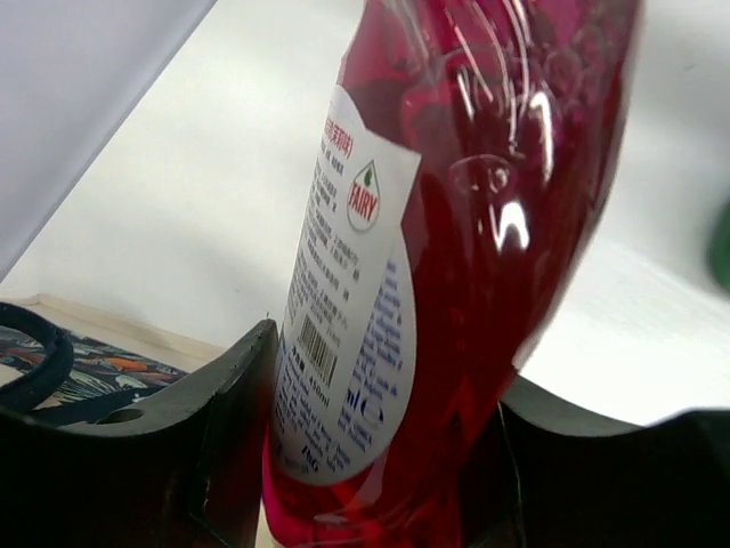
Q: Pixel column 88, row 349 and pixel column 123, row 140: which is further from the camera?
A: pixel column 123, row 140
Q: Is it pixel column 24, row 80 or pixel column 599, row 524 that's farther from the camera?
A: pixel column 24, row 80
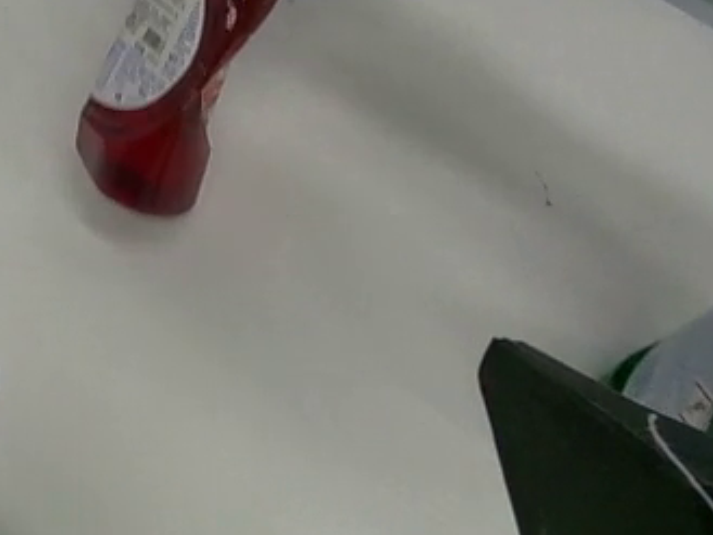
Q: Pixel column 564, row 118 and pixel column 139, row 291: which is further from the camera?
A: pixel column 564, row 118
Q: Is it pixel column 659, row 161 or pixel column 551, row 531 that's farther from the camera?
A: pixel column 659, row 161
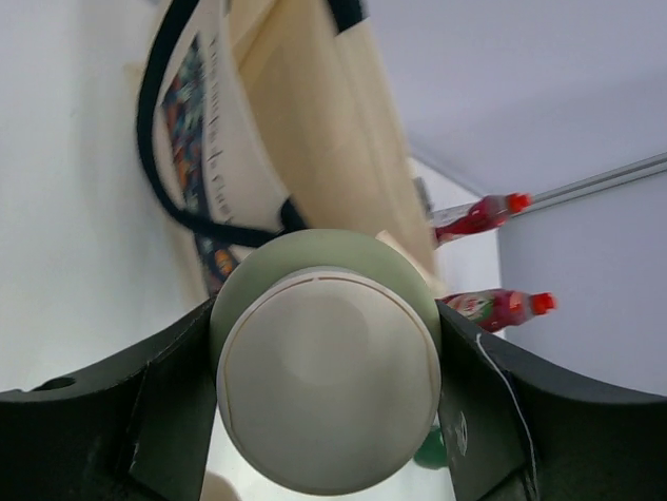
Q: Pixel column 308, row 160 and pixel column 237, row 226: which is further from the camera?
A: pixel column 308, row 160
Q: Is it pixel column 257, row 223 or pixel column 424, row 462 that's farther from the camera?
A: pixel column 424, row 462
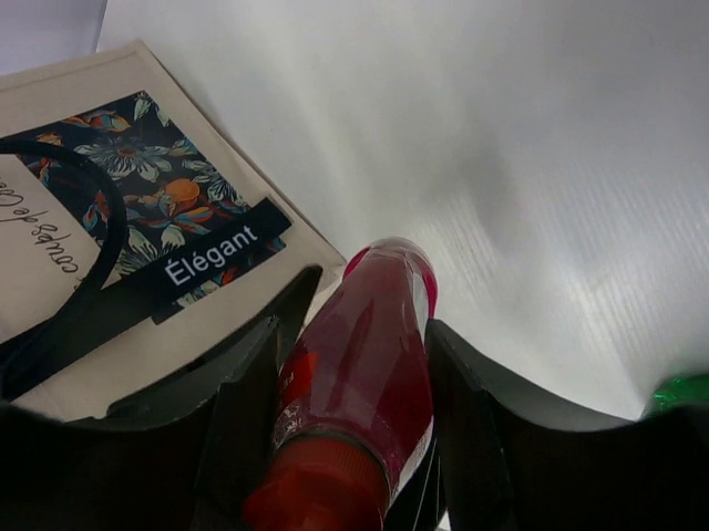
Q: Pixel column 553, row 391 and pixel column 57, row 25: which is further from the camera?
A: pixel column 57, row 25
Q: Is it pixel column 340, row 378 or pixel column 135, row 202 that's farther from the camera?
A: pixel column 135, row 202
